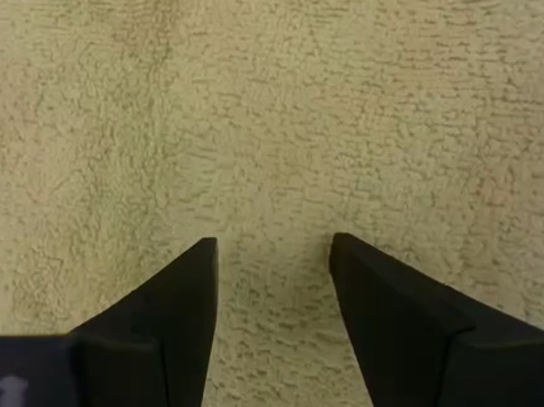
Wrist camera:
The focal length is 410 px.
Question: Is the towel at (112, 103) located at the right of the gripper, in this picture?
Answer: no

Question: Distance from the jaw tips to the towel along the approach axis (cm)? Roughly is fine.
Answer: 4 centimetres

